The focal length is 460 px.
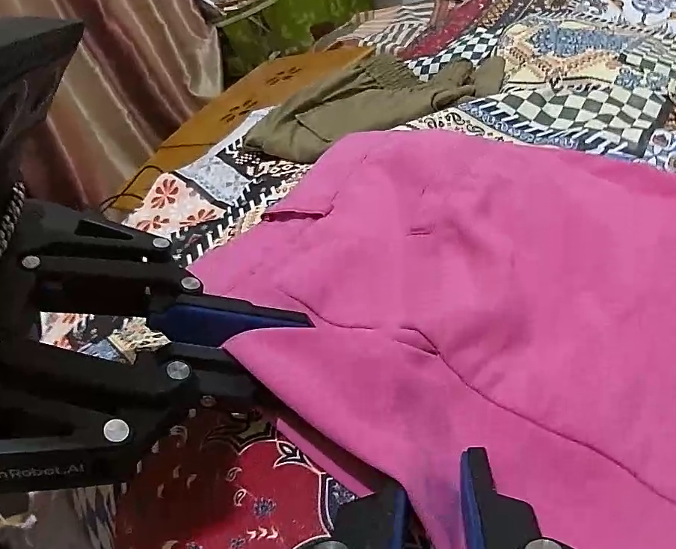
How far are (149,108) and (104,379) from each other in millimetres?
1774

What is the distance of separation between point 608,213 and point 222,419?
0.191 m

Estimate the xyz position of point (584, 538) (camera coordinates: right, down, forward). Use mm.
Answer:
(65, 71, 97)

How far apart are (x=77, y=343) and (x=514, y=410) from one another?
354 millimetres

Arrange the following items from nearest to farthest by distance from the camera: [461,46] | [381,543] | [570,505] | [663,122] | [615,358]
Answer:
[381,543]
[570,505]
[615,358]
[663,122]
[461,46]

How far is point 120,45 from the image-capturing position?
1.475 m

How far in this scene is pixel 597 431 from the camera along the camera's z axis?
0.121m

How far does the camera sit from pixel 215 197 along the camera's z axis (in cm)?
48.2

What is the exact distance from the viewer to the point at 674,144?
0.253 m

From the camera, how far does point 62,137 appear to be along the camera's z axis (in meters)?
1.377

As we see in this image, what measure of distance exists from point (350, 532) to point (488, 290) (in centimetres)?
10.4

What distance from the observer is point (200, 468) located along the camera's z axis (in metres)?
0.140

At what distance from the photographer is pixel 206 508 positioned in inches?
4.99

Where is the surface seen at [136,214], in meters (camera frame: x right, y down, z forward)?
(-0.235, -0.076, 0.499)

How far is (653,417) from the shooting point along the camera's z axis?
121mm

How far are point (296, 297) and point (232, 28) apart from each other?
1759mm

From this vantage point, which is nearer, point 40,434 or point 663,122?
point 40,434

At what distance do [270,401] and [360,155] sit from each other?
17.5cm

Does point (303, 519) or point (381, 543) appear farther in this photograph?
point (303, 519)

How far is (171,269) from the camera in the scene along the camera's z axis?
161 mm

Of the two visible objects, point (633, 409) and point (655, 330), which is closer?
point (633, 409)

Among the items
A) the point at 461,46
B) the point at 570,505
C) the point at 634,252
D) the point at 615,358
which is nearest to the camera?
the point at 570,505

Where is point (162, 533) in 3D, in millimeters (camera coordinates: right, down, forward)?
(-61, 79, 125)
